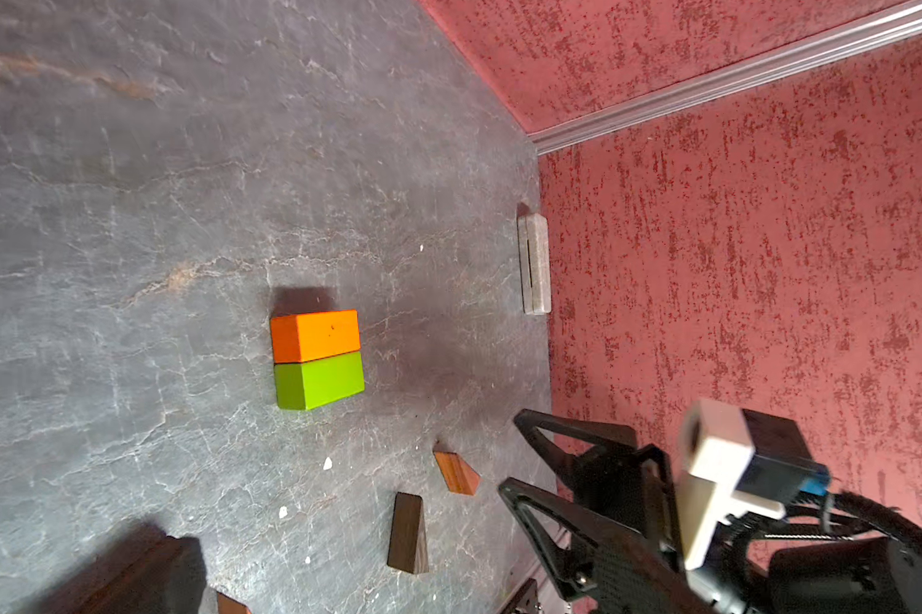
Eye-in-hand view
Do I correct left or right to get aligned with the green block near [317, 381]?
left
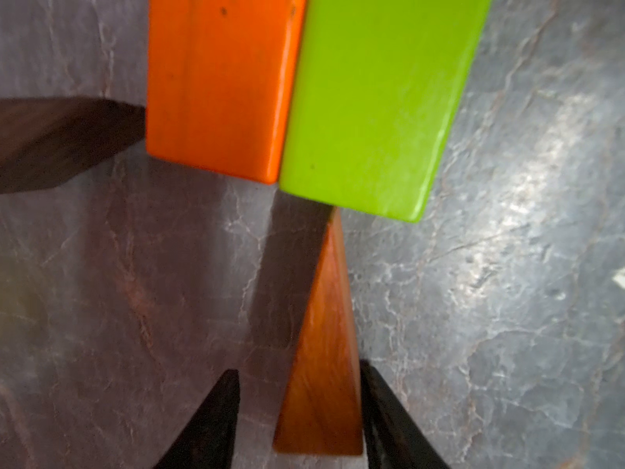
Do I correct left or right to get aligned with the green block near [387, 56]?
right
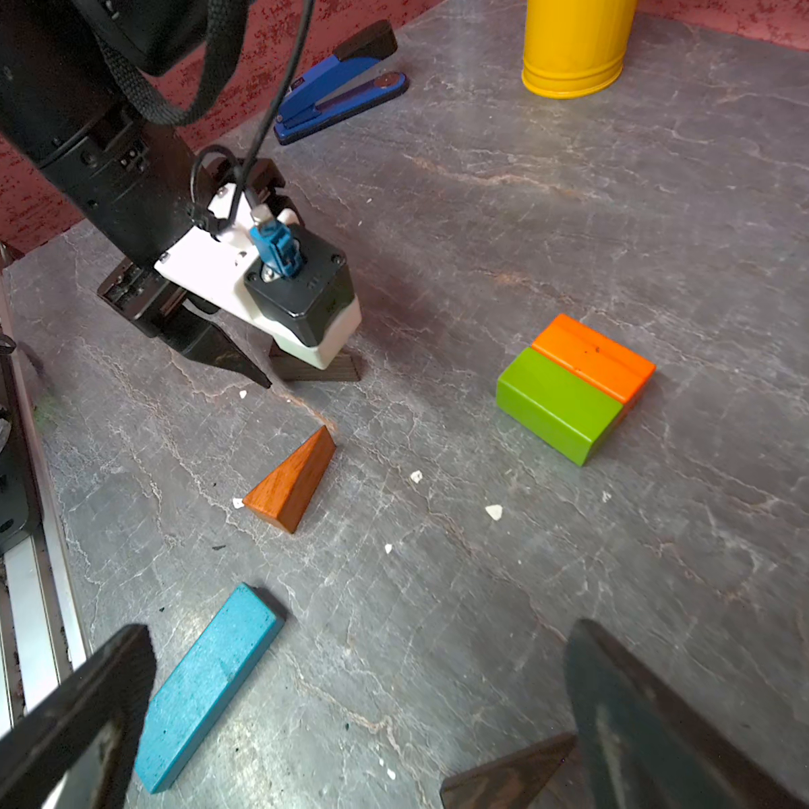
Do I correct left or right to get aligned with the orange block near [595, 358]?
right
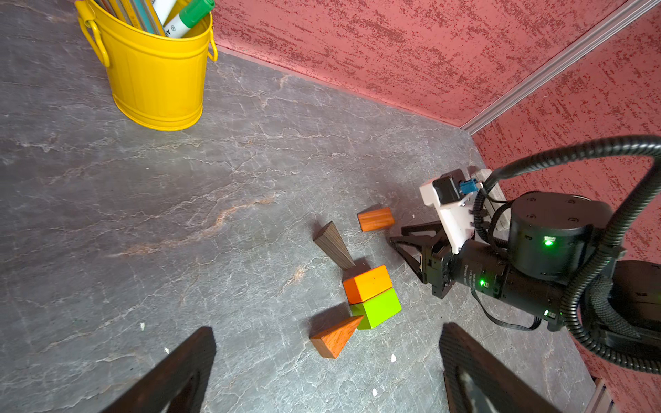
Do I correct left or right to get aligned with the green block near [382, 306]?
right
